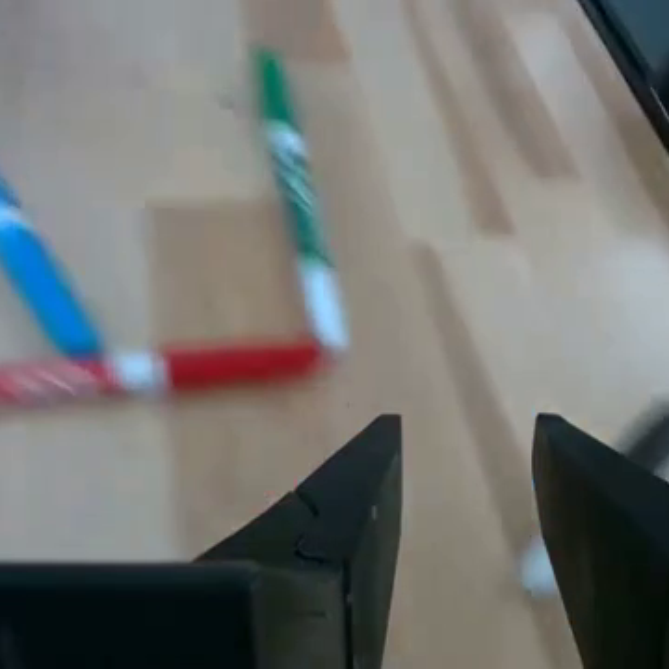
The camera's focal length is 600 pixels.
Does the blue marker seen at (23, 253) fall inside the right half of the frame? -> no
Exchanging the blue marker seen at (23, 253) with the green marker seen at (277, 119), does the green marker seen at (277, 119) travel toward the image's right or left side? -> left
